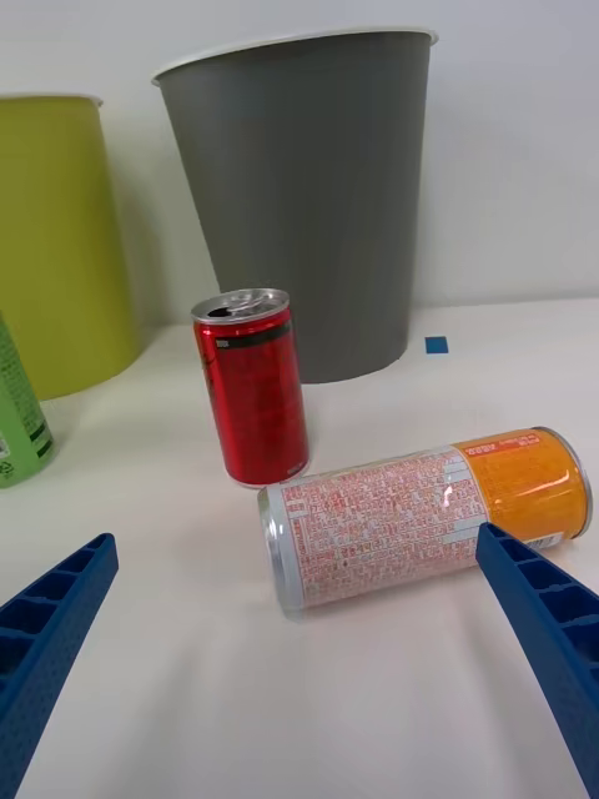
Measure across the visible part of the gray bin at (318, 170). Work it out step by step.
Actual span ≈ 22.6 cm
Opposite edges: (293, 40), (338, 378)
Span in the image = sqrt((338 - 293)^2 + (378 - 40)^2) = 341 px
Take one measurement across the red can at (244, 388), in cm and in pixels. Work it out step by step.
Actual span ≈ 4.8 cm
Opposite edges: (210, 393), (298, 381)
Span in the image = sqrt((298 - 210)^2 + (393 - 381)^2) = 89 px
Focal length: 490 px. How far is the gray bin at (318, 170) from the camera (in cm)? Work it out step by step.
Distance = focal length * actual span / span in the image = 490 * 22.6 / 341 = 32.5 cm
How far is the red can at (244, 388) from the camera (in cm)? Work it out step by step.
Distance = focal length * actual span / span in the image = 490 * 4.8 / 89 = 26.4 cm
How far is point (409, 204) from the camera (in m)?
0.37
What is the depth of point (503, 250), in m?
0.50
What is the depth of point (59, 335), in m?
0.41
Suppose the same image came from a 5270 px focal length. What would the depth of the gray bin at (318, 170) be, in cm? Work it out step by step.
Distance = focal length * actual span / span in the image = 5270 * 22.6 / 341 = 349.3 cm
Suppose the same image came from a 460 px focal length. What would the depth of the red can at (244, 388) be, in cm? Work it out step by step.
Distance = focal length * actual span / span in the image = 460 * 4.8 / 89 = 24.8 cm
